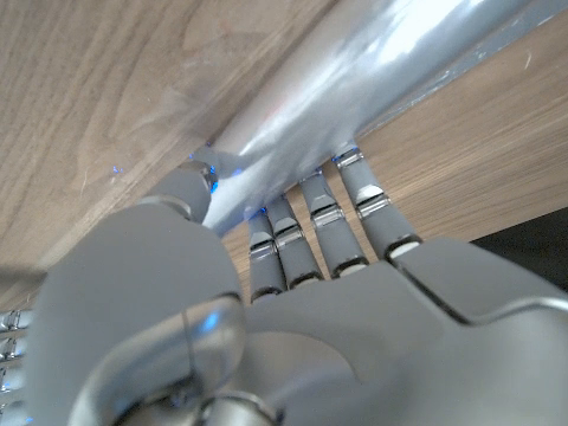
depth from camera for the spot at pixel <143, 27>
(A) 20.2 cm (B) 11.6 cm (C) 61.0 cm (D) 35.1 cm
(B) 11.6 cm
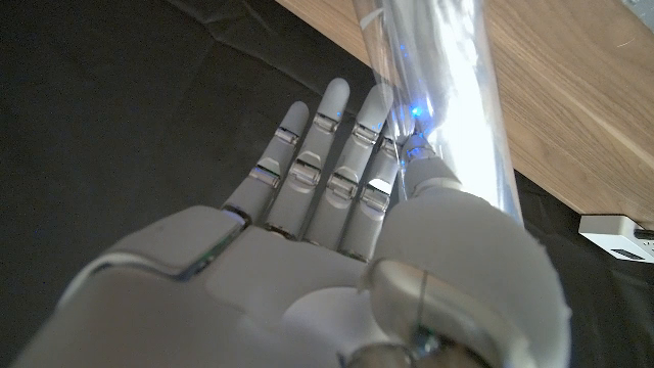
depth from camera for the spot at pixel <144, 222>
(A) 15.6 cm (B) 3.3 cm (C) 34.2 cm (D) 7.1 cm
(C) 34.2 cm
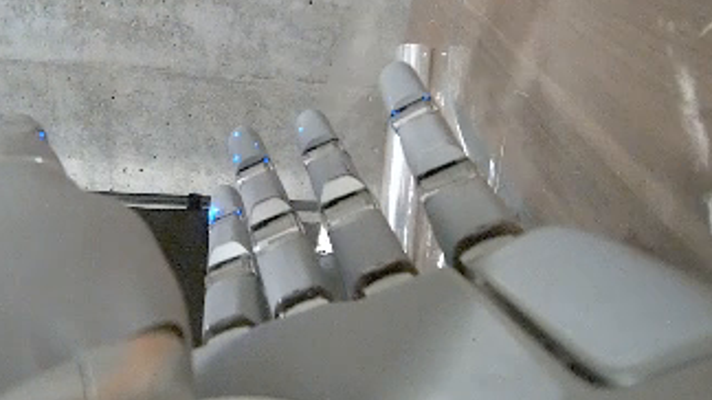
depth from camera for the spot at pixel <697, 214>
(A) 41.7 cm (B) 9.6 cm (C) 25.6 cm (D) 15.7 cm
(C) 25.6 cm
